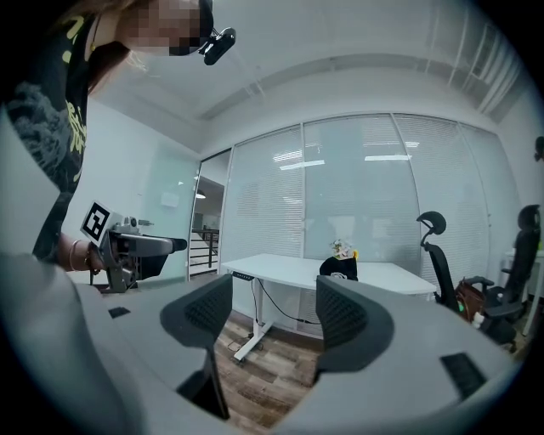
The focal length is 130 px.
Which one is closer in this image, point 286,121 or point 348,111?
point 348,111

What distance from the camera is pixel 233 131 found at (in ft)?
6.544

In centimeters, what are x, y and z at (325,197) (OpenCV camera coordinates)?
(50.3, -15.9, 117.7)

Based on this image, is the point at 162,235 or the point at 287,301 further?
the point at 162,235

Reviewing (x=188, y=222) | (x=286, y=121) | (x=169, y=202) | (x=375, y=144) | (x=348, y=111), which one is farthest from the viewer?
(x=188, y=222)

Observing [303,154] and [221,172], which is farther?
[221,172]

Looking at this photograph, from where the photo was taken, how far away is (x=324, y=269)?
1.912ft

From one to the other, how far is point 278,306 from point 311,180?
1.337m

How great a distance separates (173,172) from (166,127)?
0.865 meters

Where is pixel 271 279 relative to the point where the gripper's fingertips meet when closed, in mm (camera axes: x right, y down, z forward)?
(0, 283, 510)

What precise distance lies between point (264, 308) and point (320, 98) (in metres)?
2.721

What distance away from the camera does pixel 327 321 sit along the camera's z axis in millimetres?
67

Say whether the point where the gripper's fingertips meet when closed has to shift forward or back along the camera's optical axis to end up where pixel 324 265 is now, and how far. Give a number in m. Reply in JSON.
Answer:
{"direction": "forward", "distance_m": 0.494}

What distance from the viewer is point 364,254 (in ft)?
3.093

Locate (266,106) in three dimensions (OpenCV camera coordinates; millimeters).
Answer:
(-107, -1783, 1755)

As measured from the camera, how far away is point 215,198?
2230 millimetres

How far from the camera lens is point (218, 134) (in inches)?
85.98

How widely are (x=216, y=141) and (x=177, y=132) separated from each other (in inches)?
31.33

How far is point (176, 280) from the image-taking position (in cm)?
177.0

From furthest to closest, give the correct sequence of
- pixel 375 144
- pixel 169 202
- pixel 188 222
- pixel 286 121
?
pixel 188 222
pixel 169 202
pixel 286 121
pixel 375 144

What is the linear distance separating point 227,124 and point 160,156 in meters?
1.371

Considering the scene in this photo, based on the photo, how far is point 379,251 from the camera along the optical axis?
88.6 cm

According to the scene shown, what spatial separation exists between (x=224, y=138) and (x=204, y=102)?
1024mm

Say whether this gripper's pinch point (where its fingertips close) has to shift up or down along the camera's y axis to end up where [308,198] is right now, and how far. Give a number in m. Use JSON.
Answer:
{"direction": "up", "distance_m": 0.210}

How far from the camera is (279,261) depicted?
100.0 cm

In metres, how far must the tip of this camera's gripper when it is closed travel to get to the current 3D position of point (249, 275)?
0.671

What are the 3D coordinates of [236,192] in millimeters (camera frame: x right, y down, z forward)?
(-495, -295, 1700)
